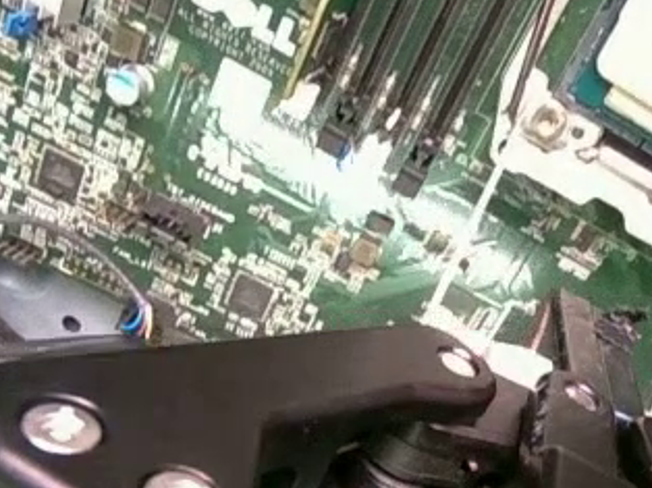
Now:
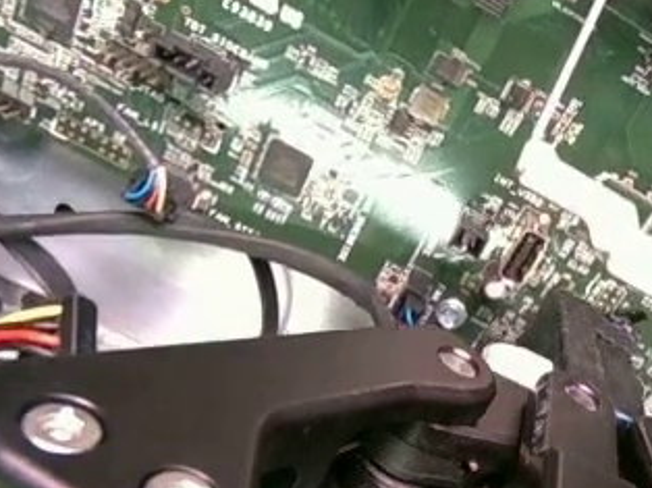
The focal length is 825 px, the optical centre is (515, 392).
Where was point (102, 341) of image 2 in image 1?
hidden
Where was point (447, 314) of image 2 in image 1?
hidden
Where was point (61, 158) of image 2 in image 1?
[67, 285]
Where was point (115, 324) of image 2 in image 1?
hidden
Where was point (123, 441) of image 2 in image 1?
on the gripper
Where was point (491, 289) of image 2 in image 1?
hidden
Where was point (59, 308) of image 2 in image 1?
hidden
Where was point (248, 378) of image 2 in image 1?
on the gripper
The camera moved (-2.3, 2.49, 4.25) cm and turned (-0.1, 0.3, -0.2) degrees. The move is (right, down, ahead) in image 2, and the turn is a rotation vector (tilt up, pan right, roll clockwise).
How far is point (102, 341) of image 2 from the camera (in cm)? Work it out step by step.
Same point in image 1: hidden, so can't triangulate
Depth ≈ 23.5 cm
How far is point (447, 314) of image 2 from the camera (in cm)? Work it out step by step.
Same point in image 1: hidden, so can't triangulate
Depth ≈ 21.0 cm
